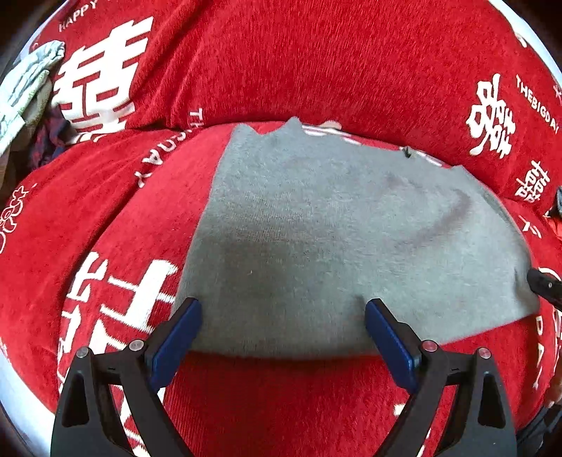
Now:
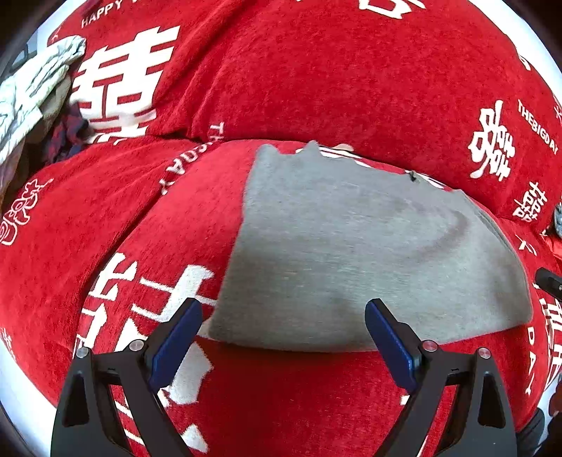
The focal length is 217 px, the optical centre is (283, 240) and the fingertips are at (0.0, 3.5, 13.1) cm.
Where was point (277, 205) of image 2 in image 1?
[247, 188]
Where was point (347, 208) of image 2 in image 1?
[332, 188]
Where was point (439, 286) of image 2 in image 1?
[441, 275]
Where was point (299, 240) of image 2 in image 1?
[270, 226]
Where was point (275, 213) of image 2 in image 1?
[245, 198]
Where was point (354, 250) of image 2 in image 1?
[336, 236]
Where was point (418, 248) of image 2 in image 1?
[415, 231]
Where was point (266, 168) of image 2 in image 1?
[238, 149]
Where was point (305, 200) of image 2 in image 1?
[282, 181]
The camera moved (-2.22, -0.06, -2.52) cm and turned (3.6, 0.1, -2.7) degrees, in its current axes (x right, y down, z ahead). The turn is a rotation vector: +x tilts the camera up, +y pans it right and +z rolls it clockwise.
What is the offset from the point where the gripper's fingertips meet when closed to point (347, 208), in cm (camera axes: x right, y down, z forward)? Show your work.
Same point in image 1: (332, 188)
Lens distortion: too large to triangulate
Depth ≈ 21.4 cm
Right of the camera ≈ 6.6 cm
Down from the camera ≈ -3.2 cm
From the fingertips = (right, down, depth) − fingertips = (6.6, -3.2, 21.4) − (0.0, 3.5, 13.1) = (6.6, -6.7, 8.3) cm
Between the fingers? no
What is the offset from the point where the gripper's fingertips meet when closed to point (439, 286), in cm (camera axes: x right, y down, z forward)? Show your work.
Same point in image 1: (441, 275)
Lens distortion: too large to triangulate
Depth ≈ 16.2 cm
Right of the camera ≈ 14.8 cm
Down from the camera ≈ 4.3 cm
From the fingertips = (right, down, depth) − fingertips = (14.8, 4.3, 16.2) − (0.0, 3.5, 13.1) = (14.8, 0.8, 3.1) cm
Between the fingers? no
